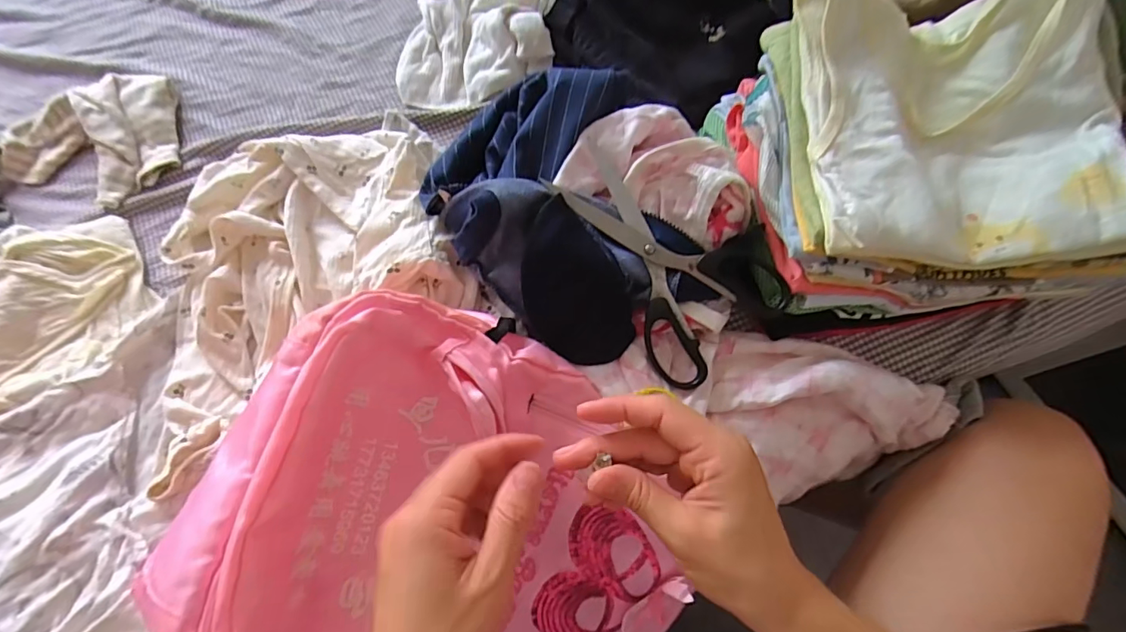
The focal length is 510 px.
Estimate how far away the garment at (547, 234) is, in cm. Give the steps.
Edges: (571, 68), (573, 363)
Real span ≈ 23.3 cm
Apparent span = √((573 − 571)² + (363 − 68)²) = 295 px
Depth = focal length × real span / apparent span = 510 × 23.3 / 295 = 40.3 cm
